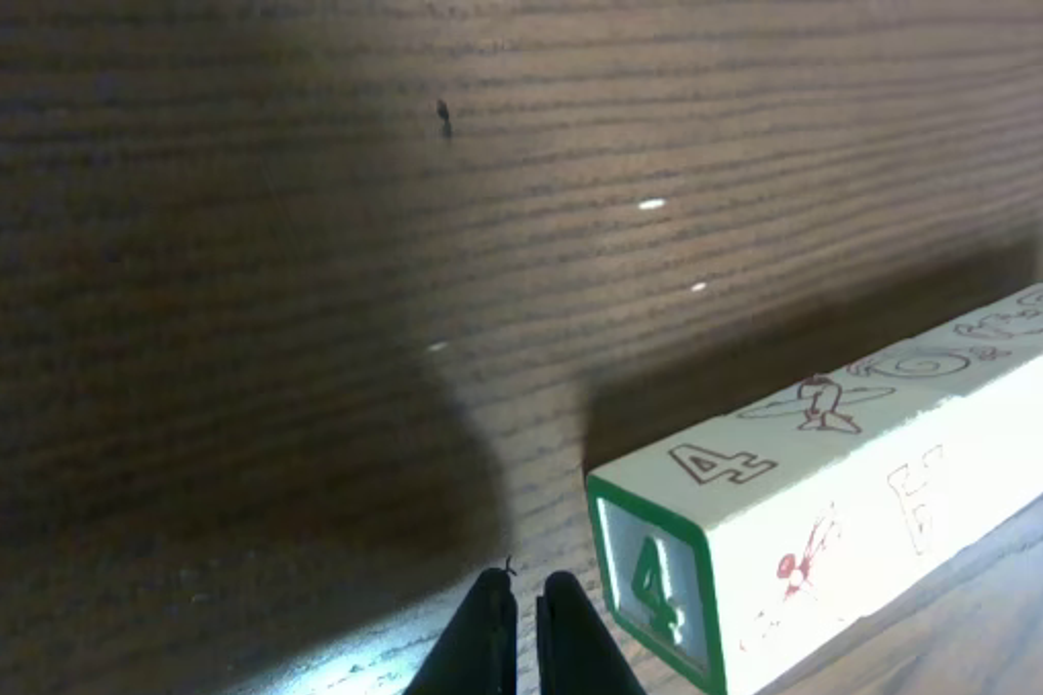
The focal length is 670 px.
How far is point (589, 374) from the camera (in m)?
0.110
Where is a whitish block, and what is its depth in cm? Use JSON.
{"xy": [775, 519], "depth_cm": 9.2}
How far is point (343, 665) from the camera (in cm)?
9.5
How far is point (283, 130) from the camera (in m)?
0.082
